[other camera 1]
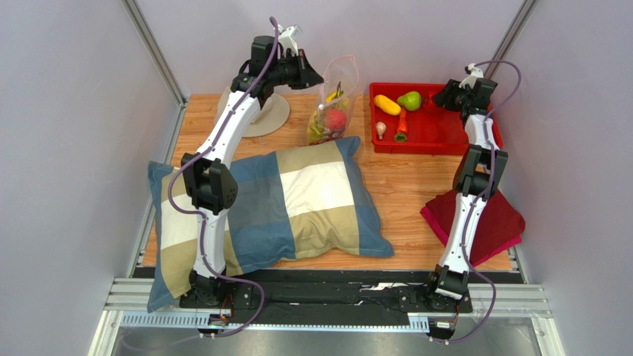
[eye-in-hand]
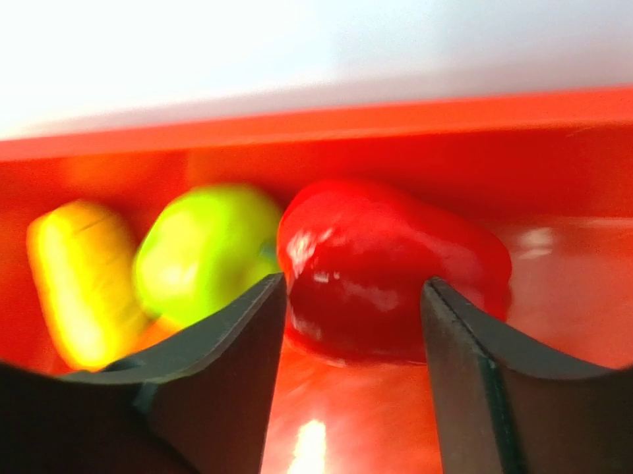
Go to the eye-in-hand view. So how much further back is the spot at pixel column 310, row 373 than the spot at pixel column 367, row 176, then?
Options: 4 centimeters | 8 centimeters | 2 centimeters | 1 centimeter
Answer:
4 centimeters
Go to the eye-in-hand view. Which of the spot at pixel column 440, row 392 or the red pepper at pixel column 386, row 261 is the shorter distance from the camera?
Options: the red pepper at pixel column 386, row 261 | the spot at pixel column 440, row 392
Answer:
the spot at pixel column 440, row 392
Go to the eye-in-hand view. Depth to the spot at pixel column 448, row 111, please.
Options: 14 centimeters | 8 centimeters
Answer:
14 centimeters
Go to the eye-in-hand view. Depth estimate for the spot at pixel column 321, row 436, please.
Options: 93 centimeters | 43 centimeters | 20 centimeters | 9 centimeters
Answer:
20 centimeters
